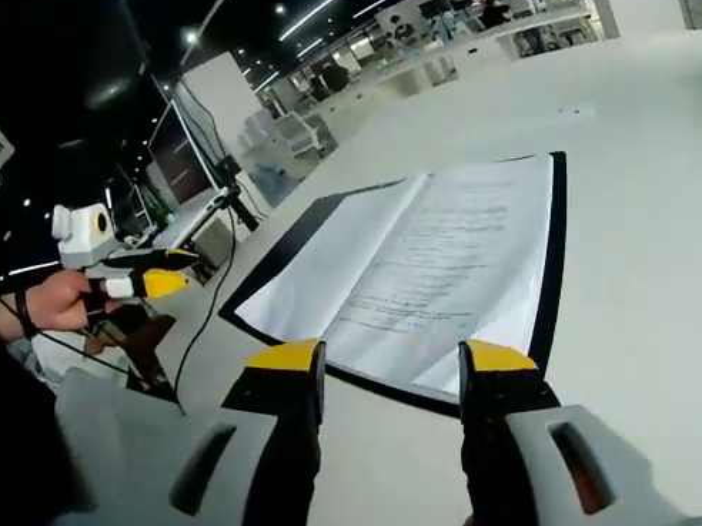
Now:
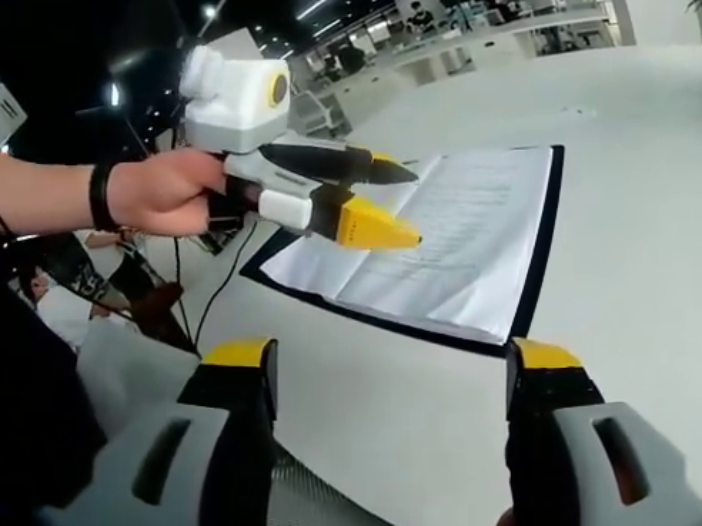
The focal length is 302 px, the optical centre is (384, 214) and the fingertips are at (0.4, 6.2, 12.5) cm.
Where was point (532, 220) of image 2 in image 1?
[538, 244]
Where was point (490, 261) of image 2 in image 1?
[491, 304]
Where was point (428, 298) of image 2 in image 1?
[416, 357]
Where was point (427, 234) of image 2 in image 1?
[414, 272]
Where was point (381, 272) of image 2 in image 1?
[361, 322]
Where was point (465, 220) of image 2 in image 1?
[458, 252]
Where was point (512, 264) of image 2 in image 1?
[518, 305]
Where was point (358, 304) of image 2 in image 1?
[337, 362]
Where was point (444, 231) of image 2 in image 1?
[433, 268]
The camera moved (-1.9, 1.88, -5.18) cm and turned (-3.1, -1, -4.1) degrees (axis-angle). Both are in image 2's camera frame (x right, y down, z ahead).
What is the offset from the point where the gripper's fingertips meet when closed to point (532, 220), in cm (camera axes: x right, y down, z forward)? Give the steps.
In image 1: (538, 244)
Lens distortion: too large to triangulate
Depth by eye: about 28.0 cm
Right of the camera: about 15.0 cm
Down from the camera: about 0.5 cm
From the fingertips = (right, down, depth) - fingertips = (15.0, 0.5, 28.0) - (0.4, 6.2, 12.5) = (14.6, -5.7, 15.5) cm
Between the fingers? no
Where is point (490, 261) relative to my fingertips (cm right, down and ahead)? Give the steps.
In image 1: (491, 304)
Lens distortion: too large to triangulate
Depth by eye: about 25.7 cm
Right of the camera: about 9.5 cm
Down from the camera: about 4.1 cm
From the fingertips = (right, down, depth) - fingertips = (9.5, 4.1, 25.7) - (0.4, 6.2, 12.5) = (9.1, -2.1, 13.2) cm
Between the fingers? no
